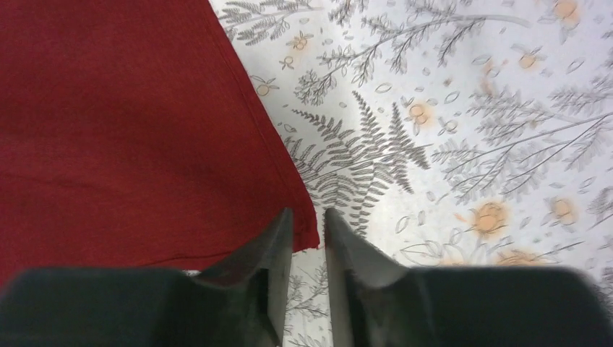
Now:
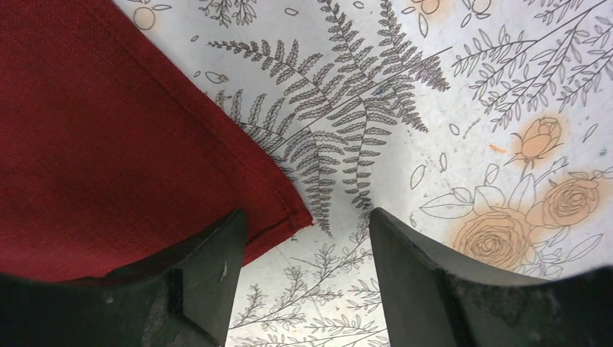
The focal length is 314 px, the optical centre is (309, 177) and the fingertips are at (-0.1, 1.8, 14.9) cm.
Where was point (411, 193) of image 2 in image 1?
[396, 236]
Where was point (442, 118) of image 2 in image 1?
[423, 186]
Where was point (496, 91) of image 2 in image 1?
[459, 178]
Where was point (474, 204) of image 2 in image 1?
[442, 258]
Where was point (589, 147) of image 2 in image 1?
[526, 233]
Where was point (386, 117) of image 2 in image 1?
[386, 177]
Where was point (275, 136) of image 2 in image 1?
[313, 172]
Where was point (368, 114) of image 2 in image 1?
[375, 172]
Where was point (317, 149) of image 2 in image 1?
[338, 187]
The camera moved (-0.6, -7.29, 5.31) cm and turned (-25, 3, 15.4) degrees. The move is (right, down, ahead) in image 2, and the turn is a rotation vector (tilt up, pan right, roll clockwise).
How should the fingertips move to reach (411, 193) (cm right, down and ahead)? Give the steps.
Same point in image 1: (396, 236)
Lens distortion: small
Without the rotation = (396, 236) rotated by (25, -3, -15.4) degrees = (375, 75)
Disparity in y = 75 − 193 = -118 px
Pixels from centre = 75 − 177 = -102 px
Depth = (focal length × move down − pixels from centre × move ahead) / disparity = (314 × (-7.29) − (-102) × 5.31) / (-118) = (-2289.06 − (-541.62)) / (-118) = -1747.44 / (-118) = 14.8 cm
Right of the camera = (x − centre x) × depth / focal length = (411 − 309) × 14.8 / 314 = 4.8 cm
Down from the camera = (y − centre y) × depth / focal length = (193 − 177) × 14.8 / 314 = 0.8 cm
Offset = (right, down, depth) − fingertips = (4.8, 0.8, 14.8) − (-0.1, 1.8, 14.9) = (4.9, -1.0, -0.1) cm
Would the fingertips close on that exact spot? maybe
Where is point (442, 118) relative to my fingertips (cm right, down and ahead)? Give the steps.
Same point in image 1: (423, 186)
Lens distortion: small
Without the rotation = (423, 186) rotated by (25, -3, -15.4) degrees = (395, 11)
Disparity in y = 11 − 118 = -107 px
Pixels from centre = 11 − 177 = -166 px
Depth = (focal length × move down − pixels from centre × move ahead) / disparity = (314 × (-7.29) − (-166) × 5.31) / (-107) = (-2289.06 − (-881.46)) / (-107) = -1407.6 / (-107) = 13.2 cm
Right of the camera = (x − centre x) × depth / focal length = (442 − 309) × 13.2 / 314 = 5.6 cm
Down from the camera = (y − centre y) × depth / focal length = (118 − 177) × 13.2 / 314 = -2.5 cm
Offset = (right, down, depth) − fingertips = (5.6, -2.5, 13.2) − (-0.1, 1.8, 14.9) = (5.7, -4.3, -1.7) cm
Would the fingertips close on that exact spot? no
